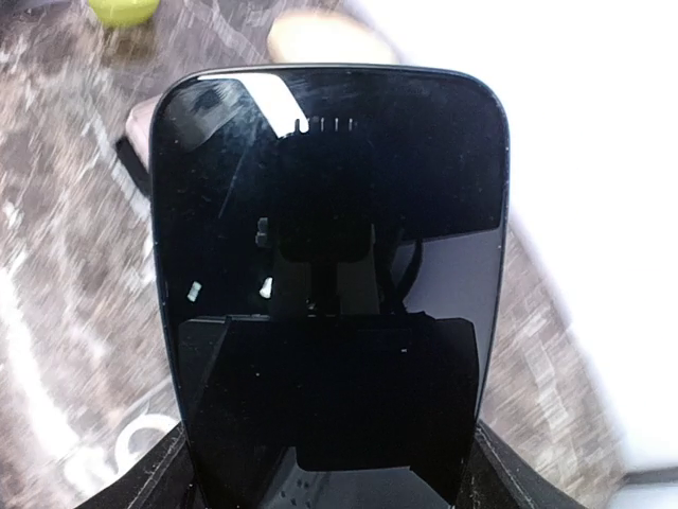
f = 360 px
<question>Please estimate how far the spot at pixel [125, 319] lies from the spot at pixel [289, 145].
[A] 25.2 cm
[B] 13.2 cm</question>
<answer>A</answer>
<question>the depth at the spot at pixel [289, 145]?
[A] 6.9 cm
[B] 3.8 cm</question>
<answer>A</answer>
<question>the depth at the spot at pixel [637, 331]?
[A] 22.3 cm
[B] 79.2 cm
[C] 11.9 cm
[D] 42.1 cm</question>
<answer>D</answer>
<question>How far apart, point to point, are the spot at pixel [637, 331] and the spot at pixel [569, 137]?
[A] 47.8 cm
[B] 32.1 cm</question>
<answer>B</answer>
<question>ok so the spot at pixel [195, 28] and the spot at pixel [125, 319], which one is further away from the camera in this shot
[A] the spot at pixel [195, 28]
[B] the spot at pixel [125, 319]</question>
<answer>A</answer>
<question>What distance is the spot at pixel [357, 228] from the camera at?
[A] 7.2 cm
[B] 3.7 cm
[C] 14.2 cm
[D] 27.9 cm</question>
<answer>A</answer>
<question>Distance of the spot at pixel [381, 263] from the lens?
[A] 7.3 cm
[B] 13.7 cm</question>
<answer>A</answer>
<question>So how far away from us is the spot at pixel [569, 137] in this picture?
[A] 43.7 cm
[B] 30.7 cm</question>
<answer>A</answer>
